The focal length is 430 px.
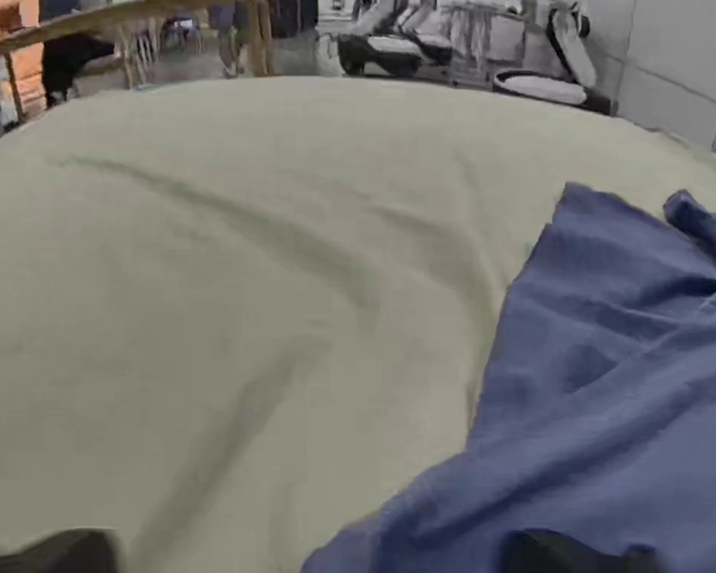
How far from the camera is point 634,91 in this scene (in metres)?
2.628

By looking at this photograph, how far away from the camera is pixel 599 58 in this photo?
289.9 cm

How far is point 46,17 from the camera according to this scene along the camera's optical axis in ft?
5.010

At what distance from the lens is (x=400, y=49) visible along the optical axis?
3.262m

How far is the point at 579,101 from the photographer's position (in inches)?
84.05

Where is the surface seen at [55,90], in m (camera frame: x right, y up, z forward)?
(-1.769, 1.264, 1.989)

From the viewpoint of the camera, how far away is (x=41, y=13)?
151.5cm

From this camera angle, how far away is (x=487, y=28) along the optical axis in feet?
11.309

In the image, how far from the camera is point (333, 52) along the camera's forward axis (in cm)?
358.2

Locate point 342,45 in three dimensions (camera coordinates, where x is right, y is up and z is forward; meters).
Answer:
(-0.082, 2.071, 3.322)

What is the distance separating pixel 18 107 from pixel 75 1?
0.729m

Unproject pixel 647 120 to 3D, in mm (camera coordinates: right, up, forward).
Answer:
(2138, 1267, 2579)

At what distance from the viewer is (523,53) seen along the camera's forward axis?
13.096ft
